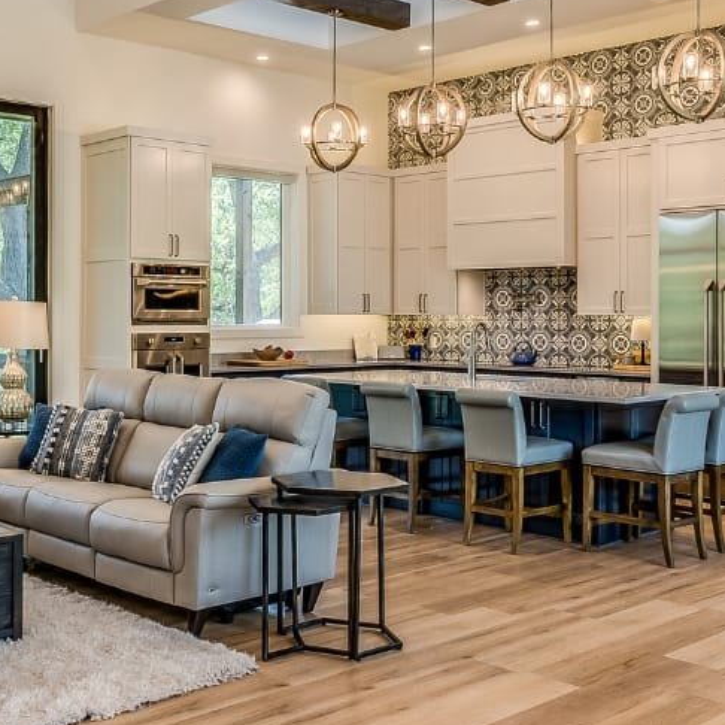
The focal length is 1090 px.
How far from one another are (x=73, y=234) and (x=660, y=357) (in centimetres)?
432

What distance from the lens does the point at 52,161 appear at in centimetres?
799

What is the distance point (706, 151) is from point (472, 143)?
7.37 feet

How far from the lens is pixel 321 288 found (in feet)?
31.2

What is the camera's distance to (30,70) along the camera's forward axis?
25.7ft

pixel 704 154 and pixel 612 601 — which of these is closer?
pixel 612 601

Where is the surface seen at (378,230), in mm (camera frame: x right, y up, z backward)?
(141, 1187, -9764)

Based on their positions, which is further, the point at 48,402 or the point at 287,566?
the point at 48,402

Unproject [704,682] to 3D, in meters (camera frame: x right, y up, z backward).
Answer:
(1.18, -1.10, -3.77)

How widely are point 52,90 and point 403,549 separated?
4.33 metres

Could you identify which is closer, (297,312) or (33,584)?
(33,584)

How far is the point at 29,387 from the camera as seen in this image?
7.98 metres

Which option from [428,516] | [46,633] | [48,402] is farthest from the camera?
[48,402]

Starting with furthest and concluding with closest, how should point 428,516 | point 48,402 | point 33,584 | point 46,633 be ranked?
point 48,402 → point 428,516 → point 33,584 → point 46,633

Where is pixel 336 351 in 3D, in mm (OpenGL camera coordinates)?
(-227, 105, -9781)

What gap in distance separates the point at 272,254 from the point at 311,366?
3.84 ft

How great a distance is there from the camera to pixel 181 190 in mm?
8073

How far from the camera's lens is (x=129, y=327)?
778 centimetres

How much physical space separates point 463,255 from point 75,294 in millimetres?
3063

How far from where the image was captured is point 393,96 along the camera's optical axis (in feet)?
32.9

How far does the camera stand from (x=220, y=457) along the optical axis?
4.66 metres

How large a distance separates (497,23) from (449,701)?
5235 millimetres

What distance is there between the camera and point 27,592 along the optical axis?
16.3 ft
